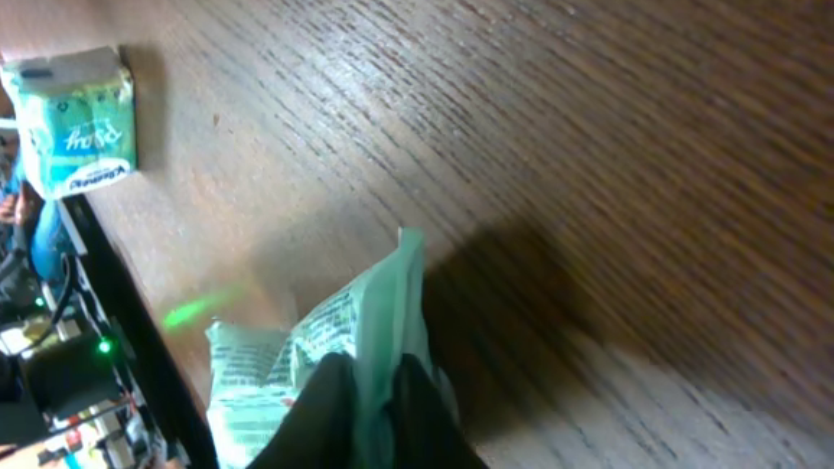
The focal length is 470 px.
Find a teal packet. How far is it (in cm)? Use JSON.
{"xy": [69, 91], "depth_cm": 21.8}
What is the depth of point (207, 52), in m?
0.166
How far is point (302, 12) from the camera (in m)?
0.118
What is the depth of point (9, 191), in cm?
168.7
